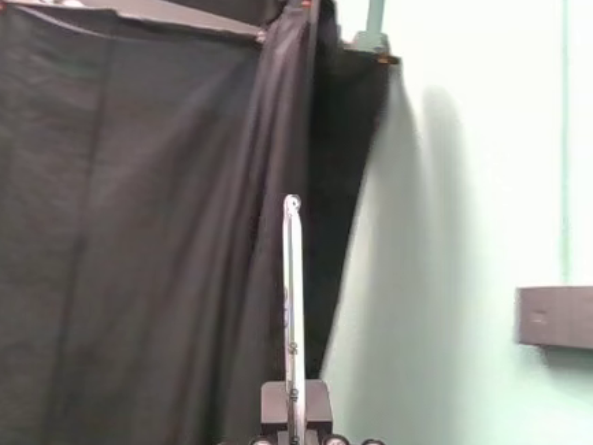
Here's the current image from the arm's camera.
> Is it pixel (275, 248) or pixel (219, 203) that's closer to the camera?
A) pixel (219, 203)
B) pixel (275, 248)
B)
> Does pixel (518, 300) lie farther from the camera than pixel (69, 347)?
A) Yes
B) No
B)
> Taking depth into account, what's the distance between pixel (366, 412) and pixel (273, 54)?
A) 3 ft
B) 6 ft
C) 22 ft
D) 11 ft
A)
